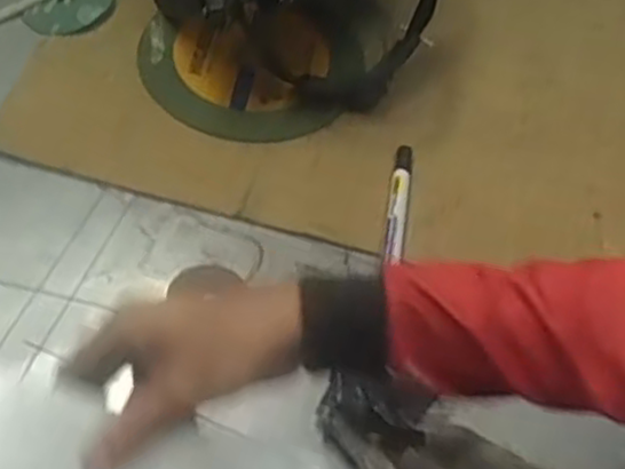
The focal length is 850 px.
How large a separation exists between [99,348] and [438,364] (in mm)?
174

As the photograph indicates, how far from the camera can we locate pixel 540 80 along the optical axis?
80.9cm

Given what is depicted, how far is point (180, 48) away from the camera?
78.1cm

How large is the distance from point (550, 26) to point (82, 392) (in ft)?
2.035

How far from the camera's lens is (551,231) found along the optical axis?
72.7 centimetres

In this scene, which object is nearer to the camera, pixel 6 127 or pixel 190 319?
pixel 190 319

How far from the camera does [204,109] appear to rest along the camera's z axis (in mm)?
750

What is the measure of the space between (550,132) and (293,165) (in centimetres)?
23.7

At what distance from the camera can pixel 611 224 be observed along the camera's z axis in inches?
29.31

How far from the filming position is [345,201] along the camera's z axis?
69.8 cm

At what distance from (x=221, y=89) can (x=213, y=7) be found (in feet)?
0.380

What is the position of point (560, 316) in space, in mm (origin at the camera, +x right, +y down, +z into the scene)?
(115, 38, 415)

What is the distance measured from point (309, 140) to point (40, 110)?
236mm

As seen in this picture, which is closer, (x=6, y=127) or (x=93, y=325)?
(x=93, y=325)

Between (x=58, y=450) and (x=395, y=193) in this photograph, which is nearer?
(x=58, y=450)

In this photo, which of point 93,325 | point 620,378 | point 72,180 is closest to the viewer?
point 620,378

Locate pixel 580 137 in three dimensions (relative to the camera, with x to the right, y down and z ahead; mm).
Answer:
(234, -86, 771)

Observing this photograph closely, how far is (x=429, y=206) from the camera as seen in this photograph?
0.714 m

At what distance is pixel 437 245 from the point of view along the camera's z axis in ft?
2.297

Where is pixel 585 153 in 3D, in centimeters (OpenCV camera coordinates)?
(23.5, -7.1, 76.3)

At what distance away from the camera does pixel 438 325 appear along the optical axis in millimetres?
414

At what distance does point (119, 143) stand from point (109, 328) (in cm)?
31.0

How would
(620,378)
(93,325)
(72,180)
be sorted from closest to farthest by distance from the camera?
(620,378)
(93,325)
(72,180)
